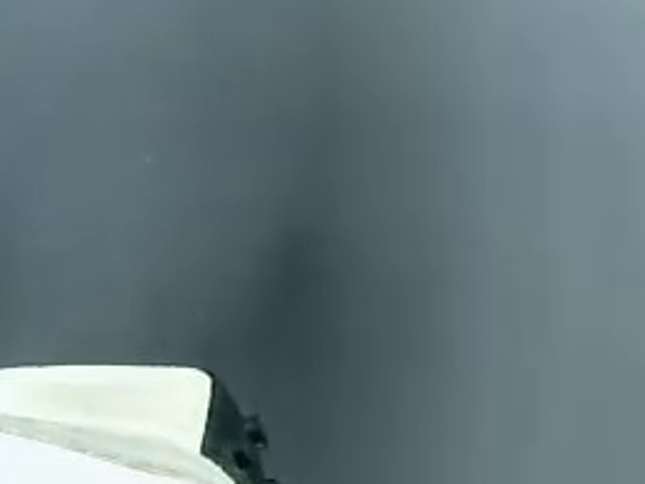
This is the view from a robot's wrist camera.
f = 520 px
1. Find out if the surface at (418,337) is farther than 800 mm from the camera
Nope.
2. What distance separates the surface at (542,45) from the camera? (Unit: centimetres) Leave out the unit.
39.7
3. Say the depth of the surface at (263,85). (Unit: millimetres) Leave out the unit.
352
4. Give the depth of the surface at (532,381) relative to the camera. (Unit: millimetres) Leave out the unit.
359
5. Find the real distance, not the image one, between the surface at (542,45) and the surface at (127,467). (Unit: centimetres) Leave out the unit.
44.2
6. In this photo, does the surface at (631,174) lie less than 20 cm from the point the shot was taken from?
Nope.
